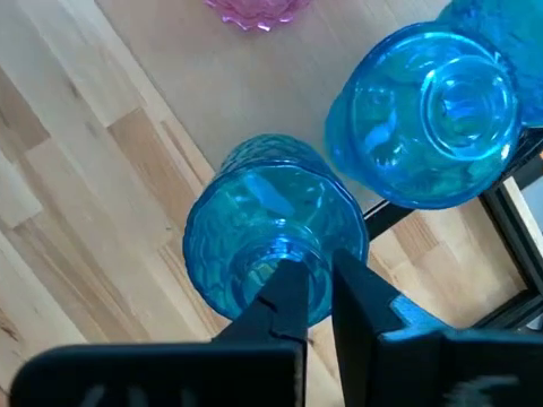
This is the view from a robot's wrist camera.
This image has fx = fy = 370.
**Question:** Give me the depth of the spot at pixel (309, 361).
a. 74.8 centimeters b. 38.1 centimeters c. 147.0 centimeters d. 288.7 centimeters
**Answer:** b.

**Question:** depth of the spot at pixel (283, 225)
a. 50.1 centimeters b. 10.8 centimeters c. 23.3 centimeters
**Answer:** b.

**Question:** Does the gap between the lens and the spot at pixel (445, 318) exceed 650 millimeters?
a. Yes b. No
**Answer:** b.

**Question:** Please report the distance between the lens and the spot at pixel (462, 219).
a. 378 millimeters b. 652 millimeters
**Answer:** a.

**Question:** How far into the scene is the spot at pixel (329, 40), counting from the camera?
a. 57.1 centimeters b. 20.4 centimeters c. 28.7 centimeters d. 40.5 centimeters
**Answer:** b.

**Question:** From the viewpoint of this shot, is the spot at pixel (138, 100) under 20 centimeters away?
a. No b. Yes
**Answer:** a.

